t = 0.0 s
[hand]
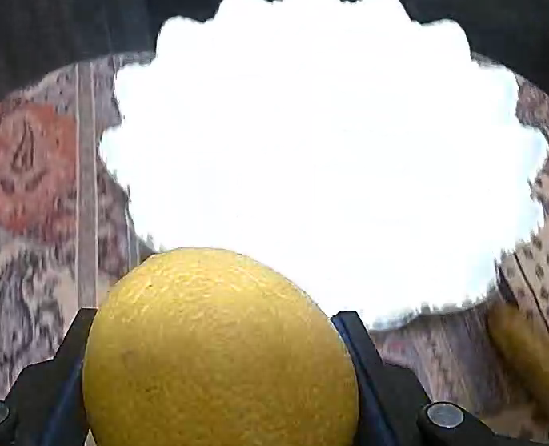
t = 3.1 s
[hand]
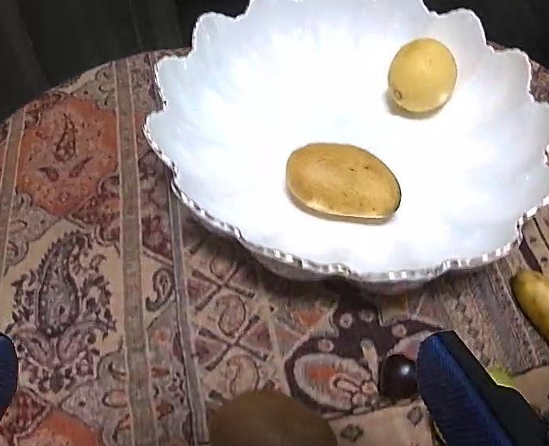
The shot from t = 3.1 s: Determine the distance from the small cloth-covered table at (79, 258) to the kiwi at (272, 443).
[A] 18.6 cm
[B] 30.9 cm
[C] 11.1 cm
A
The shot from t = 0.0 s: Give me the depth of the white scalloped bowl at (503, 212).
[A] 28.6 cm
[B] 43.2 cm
A
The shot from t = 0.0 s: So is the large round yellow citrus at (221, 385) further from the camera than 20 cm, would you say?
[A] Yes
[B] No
B
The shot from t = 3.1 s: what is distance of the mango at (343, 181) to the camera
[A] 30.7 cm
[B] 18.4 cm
A
